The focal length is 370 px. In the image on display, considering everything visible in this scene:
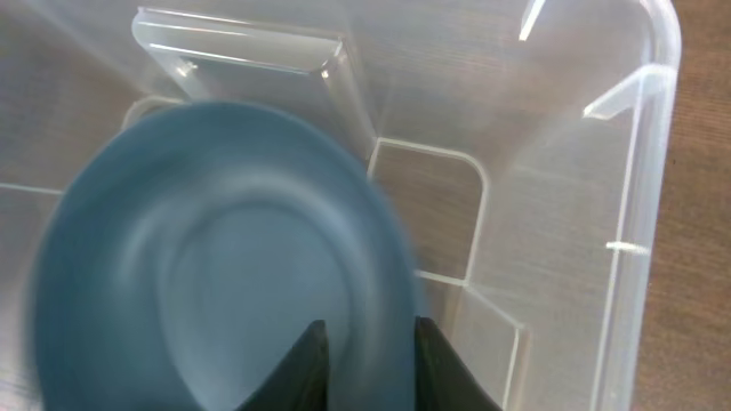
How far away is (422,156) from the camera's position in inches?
9.06

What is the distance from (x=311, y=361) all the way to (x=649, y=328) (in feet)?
0.698

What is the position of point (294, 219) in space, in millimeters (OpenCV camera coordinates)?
(-38, 8, 205)

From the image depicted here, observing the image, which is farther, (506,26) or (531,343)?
(506,26)

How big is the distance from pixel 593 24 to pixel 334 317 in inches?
9.47

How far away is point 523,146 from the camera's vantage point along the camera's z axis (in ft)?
0.740

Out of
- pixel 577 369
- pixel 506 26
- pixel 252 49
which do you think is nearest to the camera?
pixel 252 49

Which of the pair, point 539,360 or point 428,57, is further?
point 428,57

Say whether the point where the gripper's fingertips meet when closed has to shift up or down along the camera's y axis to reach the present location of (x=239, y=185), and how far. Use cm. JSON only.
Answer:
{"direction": "up", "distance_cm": 4.5}

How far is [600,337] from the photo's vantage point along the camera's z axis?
202 mm

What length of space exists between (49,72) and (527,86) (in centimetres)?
34.5

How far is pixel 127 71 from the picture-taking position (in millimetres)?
271

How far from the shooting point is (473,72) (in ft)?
0.779

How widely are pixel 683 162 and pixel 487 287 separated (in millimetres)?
135

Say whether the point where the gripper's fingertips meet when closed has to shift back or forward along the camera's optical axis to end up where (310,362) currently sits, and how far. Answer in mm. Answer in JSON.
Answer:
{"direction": "back", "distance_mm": 22}

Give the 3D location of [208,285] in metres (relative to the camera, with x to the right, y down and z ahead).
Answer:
(-0.089, 0.047, 0.213)

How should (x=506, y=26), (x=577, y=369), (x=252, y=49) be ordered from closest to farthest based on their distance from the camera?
(x=252, y=49), (x=577, y=369), (x=506, y=26)

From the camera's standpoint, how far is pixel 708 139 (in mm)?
213

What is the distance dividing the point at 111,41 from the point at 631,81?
1.184 ft

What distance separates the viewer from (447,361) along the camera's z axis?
70mm

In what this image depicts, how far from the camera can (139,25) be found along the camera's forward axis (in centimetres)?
15.7

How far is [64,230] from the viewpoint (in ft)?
0.609

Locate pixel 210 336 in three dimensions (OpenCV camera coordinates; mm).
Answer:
(-86, 75, 211)

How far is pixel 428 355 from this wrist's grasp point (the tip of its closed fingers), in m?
0.026

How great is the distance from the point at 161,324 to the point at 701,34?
366 mm

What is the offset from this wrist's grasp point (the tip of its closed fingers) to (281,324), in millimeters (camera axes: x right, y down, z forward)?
(-44, 31, 108)
